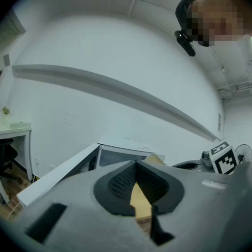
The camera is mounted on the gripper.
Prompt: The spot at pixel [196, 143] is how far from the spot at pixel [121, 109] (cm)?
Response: 161.2

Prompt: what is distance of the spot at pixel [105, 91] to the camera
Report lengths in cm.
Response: 75.8

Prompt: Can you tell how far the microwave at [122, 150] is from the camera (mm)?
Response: 414

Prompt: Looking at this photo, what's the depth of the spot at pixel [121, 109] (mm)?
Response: 798

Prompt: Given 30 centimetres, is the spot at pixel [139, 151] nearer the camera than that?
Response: No

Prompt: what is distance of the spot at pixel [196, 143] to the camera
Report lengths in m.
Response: 1.103

